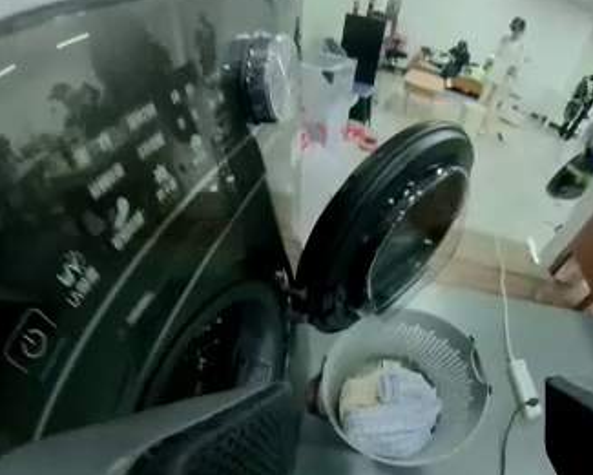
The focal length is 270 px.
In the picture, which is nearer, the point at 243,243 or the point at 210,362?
the point at 243,243

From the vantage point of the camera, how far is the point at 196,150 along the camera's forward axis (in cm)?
15.1

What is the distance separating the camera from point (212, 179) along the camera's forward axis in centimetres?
17.4

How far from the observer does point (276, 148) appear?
256mm

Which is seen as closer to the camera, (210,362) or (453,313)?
(210,362)

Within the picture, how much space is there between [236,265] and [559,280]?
5.496 feet

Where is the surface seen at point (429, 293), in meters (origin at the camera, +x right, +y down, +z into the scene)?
(0.492, 0.217, 0.946)

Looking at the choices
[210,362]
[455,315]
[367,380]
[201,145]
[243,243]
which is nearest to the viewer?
[201,145]

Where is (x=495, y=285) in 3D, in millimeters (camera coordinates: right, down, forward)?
(901, 231, 1032)

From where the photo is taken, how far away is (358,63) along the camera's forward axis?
8.091 feet

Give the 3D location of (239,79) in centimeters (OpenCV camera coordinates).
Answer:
(-4.0, -9.5, 16.8)

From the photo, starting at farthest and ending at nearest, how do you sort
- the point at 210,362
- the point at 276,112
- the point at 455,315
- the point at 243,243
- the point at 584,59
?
1. the point at 584,59
2. the point at 455,315
3. the point at 210,362
4. the point at 243,243
5. the point at 276,112

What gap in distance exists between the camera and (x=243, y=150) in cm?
20.1

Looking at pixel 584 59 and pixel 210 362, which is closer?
pixel 210 362

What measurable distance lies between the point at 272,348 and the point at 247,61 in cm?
41.8

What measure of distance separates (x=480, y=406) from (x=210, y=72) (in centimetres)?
65.1

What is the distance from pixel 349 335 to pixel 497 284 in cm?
93.9

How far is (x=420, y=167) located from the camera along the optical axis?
352 mm

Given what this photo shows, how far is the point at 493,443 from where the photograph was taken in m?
0.534

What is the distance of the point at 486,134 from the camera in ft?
10.054

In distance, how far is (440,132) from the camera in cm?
35.2

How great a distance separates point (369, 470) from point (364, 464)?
0.80 inches

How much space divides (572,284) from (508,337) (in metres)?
0.785
